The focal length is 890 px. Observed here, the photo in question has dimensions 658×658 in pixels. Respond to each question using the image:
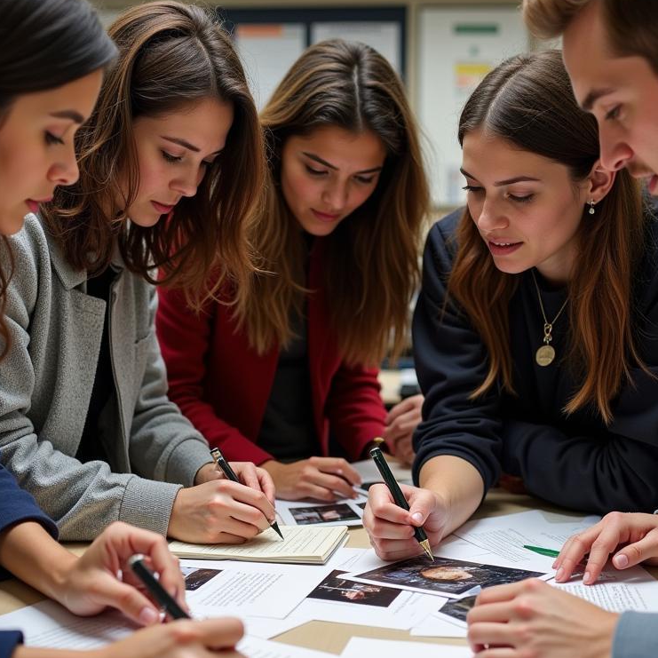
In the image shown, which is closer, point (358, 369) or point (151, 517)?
point (151, 517)

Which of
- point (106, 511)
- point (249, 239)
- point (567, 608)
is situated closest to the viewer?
point (567, 608)

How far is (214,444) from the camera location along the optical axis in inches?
67.2

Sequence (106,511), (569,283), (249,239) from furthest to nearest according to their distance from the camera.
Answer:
(249,239) → (569,283) → (106,511)

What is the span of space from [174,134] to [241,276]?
1.03 ft

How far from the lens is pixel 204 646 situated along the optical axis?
0.80 meters

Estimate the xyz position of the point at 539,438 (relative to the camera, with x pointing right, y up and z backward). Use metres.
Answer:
(0.35, -0.18, -1.46)

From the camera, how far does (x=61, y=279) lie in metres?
1.34

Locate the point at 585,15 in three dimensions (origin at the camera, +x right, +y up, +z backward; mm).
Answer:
(300, 366, -1039)

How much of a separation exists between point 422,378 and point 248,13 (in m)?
4.29

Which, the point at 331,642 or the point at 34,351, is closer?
the point at 331,642

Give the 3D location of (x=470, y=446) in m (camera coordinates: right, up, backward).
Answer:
(0.23, -0.19, -1.46)

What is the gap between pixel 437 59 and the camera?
5.20 meters

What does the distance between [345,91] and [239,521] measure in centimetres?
90

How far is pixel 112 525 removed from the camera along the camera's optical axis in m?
1.00

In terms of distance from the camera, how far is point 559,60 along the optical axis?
1432 mm

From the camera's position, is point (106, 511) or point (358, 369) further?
point (358, 369)

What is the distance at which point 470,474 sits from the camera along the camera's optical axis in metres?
1.40

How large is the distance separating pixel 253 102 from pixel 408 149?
440mm

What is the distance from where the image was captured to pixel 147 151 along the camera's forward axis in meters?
1.42

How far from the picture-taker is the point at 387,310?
192 cm

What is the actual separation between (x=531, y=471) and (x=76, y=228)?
2.68 feet

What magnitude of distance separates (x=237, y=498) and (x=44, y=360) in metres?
0.36
